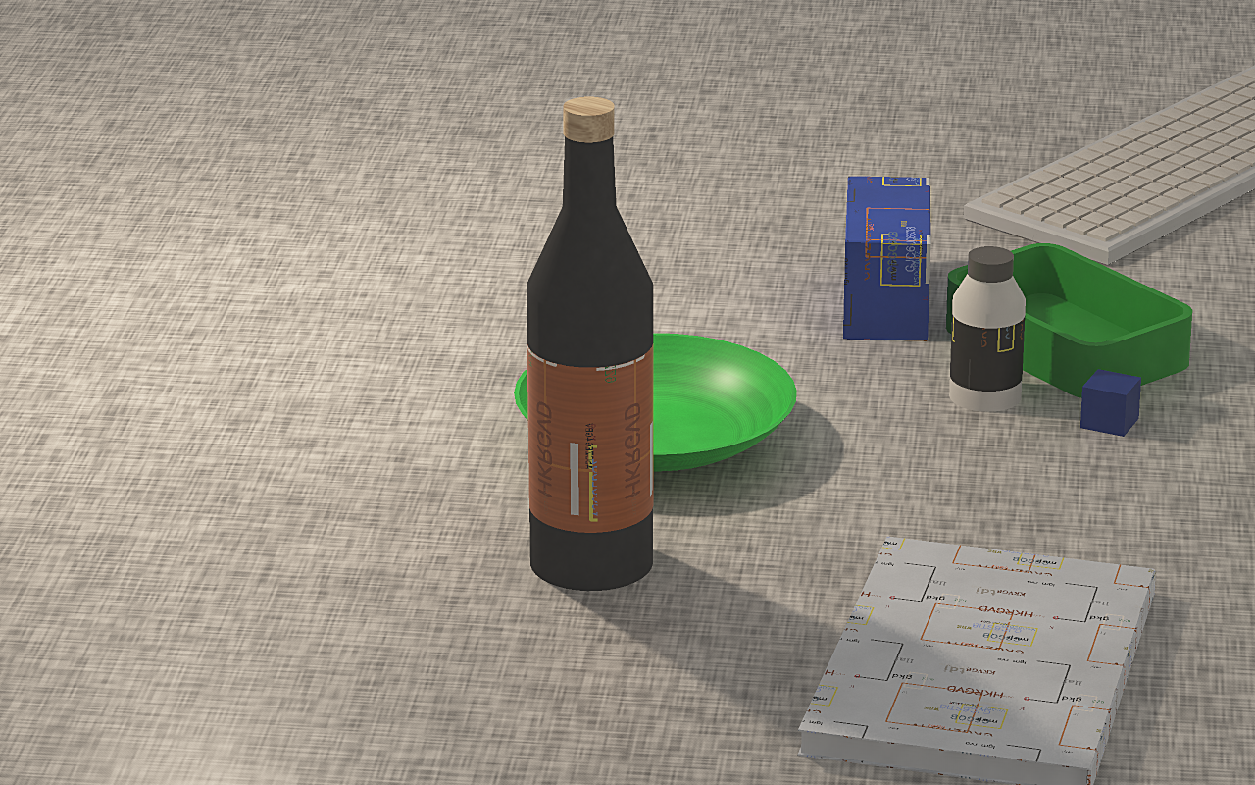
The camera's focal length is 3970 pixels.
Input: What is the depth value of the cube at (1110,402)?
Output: 2.60 m
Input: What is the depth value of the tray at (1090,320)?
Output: 2.77 m
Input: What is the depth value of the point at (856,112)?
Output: 3.13 m
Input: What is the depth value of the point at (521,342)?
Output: 2.74 m
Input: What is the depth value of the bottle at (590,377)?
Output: 2.36 m
